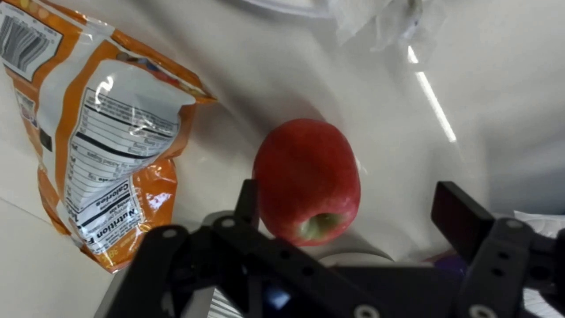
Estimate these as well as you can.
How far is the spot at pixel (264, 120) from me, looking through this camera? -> approximately 22.4 centimeters
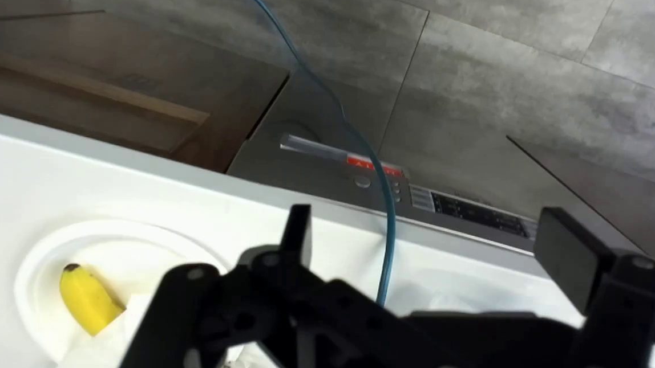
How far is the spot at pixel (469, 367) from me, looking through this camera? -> approximately 7.0 centimeters
